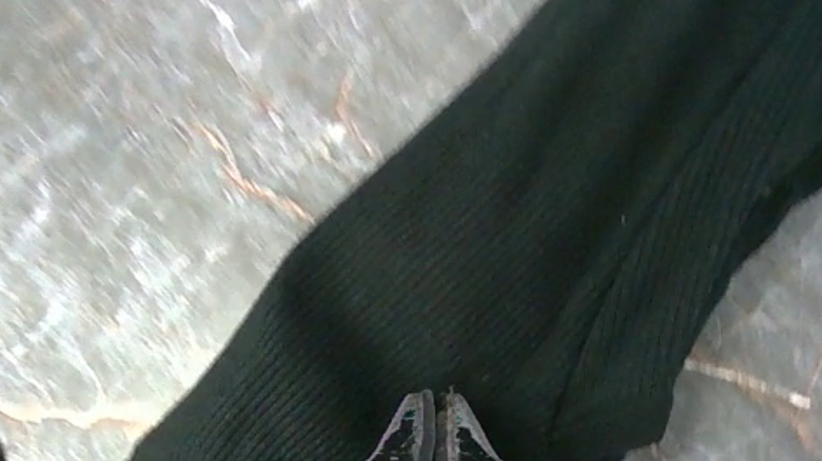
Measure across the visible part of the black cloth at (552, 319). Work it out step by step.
Actual size ≈ 8.0 cm
Endpoints: (380, 169), (666, 419)
Apparent size = √((666 − 380)² + (419 − 169)²) = 380 px
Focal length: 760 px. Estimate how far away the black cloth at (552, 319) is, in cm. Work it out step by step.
Distance = focal length × actual size / apparent size = 760 × 8.0 / 380 = 16.0 cm
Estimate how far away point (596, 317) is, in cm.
15.2
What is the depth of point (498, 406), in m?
0.154
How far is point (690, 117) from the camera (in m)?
0.155
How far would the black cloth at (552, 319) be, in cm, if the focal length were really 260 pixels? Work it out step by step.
Distance = focal length × actual size / apparent size = 260 × 8.0 / 380 = 5.5 cm
